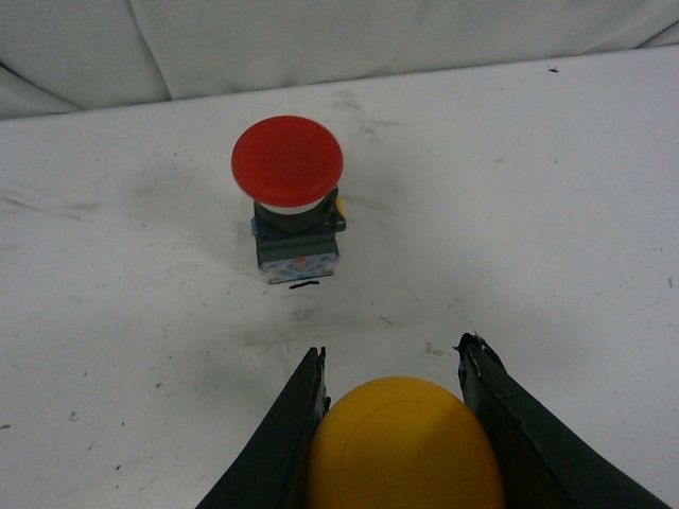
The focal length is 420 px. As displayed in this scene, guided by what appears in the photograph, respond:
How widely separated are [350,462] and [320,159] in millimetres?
102

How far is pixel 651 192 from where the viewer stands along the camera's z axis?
0.241 m

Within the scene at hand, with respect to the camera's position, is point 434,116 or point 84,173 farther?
point 434,116

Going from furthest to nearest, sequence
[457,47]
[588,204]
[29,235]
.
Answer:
[457,47] → [588,204] → [29,235]

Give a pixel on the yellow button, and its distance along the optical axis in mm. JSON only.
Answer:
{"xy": [406, 451], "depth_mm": 72}

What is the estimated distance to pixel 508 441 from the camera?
0.074 m

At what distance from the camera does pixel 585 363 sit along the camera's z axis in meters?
0.194

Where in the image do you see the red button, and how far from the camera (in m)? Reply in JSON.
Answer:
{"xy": [288, 161], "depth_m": 0.145}

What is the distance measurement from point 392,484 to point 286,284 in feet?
0.462

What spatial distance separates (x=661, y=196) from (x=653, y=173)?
0.017 m

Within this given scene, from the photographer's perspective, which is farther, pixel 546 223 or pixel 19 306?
pixel 546 223

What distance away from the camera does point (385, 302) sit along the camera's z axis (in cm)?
20.2

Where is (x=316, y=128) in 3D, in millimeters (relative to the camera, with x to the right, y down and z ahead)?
(-8, -46, 150)

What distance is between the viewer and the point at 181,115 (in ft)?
0.809

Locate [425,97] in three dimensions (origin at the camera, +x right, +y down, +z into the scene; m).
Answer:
(0.054, -0.102, 0.264)

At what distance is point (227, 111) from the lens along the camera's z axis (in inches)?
9.80

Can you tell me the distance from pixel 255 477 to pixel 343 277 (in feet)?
0.484

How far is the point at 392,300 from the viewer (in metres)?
0.203

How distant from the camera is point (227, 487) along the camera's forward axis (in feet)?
0.201
